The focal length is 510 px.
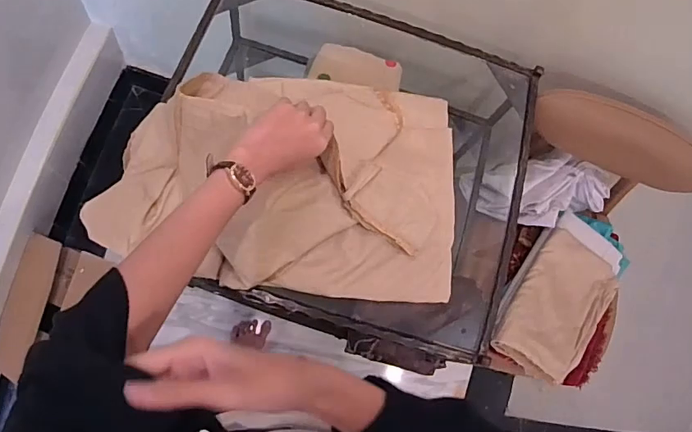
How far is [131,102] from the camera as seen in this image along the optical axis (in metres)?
1.559

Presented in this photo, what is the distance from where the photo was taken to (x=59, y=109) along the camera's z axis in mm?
1148

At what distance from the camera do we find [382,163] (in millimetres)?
694

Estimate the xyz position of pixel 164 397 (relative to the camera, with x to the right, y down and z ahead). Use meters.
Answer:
(-0.105, 0.113, 0.278)

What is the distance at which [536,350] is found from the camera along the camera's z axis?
875 millimetres

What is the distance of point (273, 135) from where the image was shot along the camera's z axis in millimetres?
506

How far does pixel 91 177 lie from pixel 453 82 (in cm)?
111.8

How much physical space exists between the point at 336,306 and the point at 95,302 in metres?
0.495

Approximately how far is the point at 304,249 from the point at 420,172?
0.631ft

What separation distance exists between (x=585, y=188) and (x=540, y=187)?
150 mm

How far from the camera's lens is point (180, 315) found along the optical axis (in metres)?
1.419

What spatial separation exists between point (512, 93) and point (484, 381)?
103.7cm

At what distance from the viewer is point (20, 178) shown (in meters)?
1.089

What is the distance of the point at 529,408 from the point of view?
1.539 metres

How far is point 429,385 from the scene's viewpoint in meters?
1.501

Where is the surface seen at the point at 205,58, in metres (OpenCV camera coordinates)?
(-0.447, -0.501, 1.518)

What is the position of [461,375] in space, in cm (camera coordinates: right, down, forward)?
(37.1, 51.6, 153.9)
